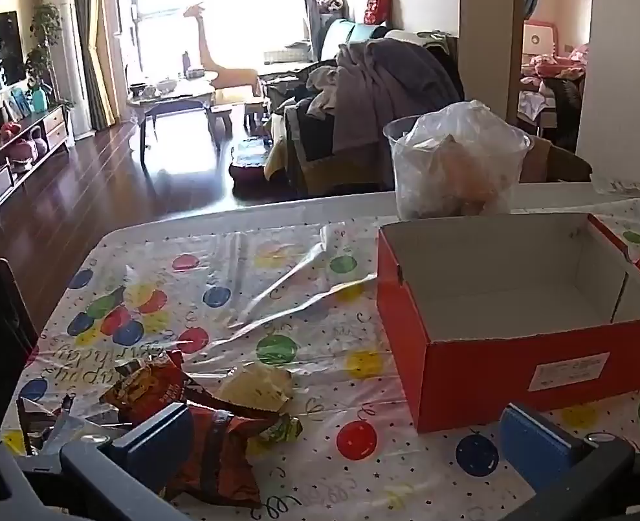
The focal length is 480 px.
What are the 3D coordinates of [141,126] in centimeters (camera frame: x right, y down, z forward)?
(-135.6, -102.1, 341.4)

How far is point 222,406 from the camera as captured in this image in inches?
15.86

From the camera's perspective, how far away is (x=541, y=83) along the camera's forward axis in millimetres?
3368

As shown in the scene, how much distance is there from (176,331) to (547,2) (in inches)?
227.52

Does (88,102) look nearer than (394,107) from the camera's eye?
No

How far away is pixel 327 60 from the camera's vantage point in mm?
2339

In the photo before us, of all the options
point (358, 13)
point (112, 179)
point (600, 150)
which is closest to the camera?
point (600, 150)

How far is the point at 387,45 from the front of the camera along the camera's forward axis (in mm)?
2110

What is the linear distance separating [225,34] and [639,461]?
16.921 ft

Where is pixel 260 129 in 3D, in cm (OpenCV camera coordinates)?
(-46.5, -101.4, 364.9)

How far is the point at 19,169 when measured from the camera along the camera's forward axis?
3.182 metres

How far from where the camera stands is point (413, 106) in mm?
2070

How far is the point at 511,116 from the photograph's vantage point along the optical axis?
7.870 feet

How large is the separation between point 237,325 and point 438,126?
387 mm

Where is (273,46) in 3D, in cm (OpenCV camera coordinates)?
(-49.9, -220.1, 465.8)

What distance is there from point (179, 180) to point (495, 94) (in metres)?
2.112

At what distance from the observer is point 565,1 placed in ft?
14.380

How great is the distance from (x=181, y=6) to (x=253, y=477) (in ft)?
16.527

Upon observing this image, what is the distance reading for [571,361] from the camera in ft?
1.246

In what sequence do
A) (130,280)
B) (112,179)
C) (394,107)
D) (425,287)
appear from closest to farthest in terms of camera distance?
(425,287), (130,280), (394,107), (112,179)

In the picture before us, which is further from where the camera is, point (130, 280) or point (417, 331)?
point (130, 280)

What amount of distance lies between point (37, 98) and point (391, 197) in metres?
4.176

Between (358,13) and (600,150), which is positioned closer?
(600,150)
